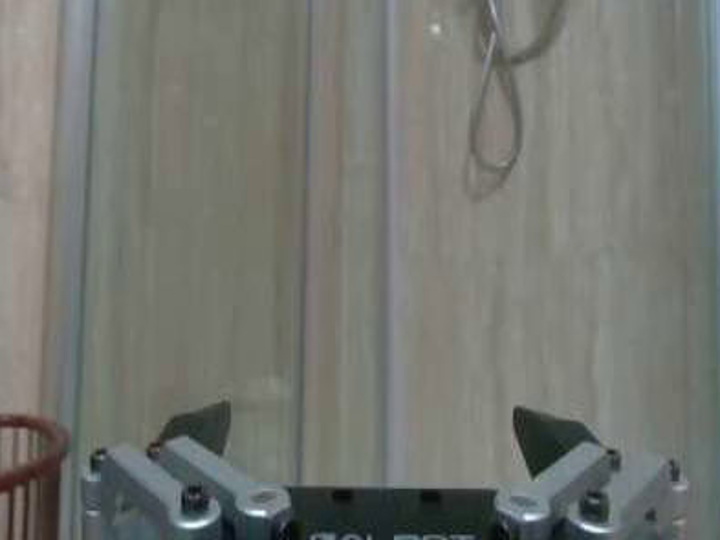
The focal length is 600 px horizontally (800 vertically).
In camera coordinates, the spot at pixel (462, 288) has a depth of 135.5 cm.
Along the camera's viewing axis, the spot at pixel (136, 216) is 75.9 cm out.
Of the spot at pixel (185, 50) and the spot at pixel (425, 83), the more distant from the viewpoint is the spot at pixel (425, 83).
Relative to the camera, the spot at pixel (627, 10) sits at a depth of 125.0 cm.
